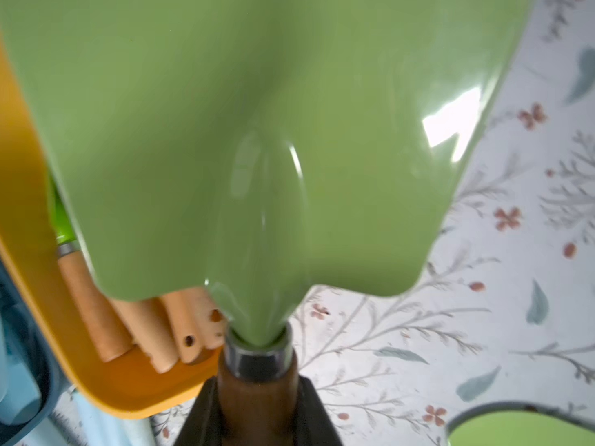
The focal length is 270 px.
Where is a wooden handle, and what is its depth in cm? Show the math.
Pixel: (111, 337)
Edge pixels: (71, 253), (119, 356)
Apparent span = √((119 - 71)² + (356 - 253)²) = 114 px
Actual span ≈ 7.7 cm
Depth = focal length × actual span / apparent span = 270 × 7.7 / 114 = 18.2 cm
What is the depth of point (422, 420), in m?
0.197
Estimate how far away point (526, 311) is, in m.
0.171
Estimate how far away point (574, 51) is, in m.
0.148
